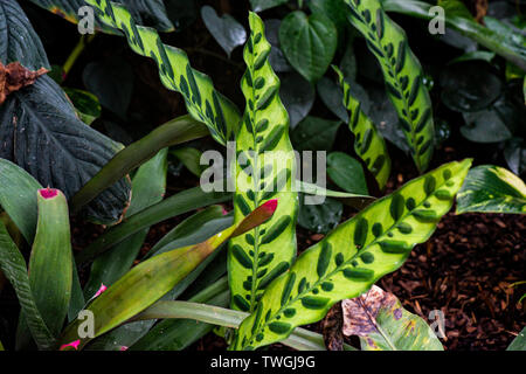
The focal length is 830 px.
Judging by the image, how wide do you think the heart-shaped dark leaf seen at (309, 43) is? Round it. 8 centimetres
How far from the camera would you say the heart-shaped dark leaf seen at (309, 43) is? Round it. 117 centimetres
Give me the width of the rattlesnake plant leaf seen at (263, 179), please. Round it. 6 centimetres
Guess the length of the rattlesnake plant leaf seen at (263, 179). Round it. 29 centimetres
